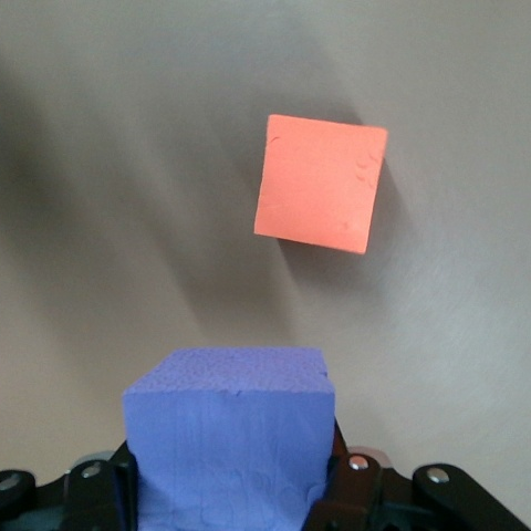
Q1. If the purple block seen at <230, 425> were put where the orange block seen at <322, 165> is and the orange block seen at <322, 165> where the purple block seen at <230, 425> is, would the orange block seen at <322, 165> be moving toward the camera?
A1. yes

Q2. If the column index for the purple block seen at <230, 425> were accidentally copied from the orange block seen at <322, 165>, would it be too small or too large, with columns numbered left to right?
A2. too large

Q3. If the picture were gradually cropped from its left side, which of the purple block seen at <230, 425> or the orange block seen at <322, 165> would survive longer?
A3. the orange block

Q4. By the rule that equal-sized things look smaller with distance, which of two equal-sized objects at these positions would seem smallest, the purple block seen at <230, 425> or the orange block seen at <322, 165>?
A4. the orange block

